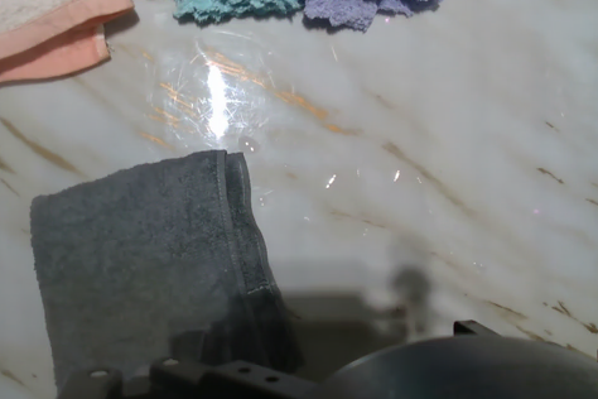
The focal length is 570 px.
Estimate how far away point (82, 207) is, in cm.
38.8
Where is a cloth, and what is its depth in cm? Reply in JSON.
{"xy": [158, 287], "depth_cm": 39.2}
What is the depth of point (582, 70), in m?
0.426
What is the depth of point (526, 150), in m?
0.427
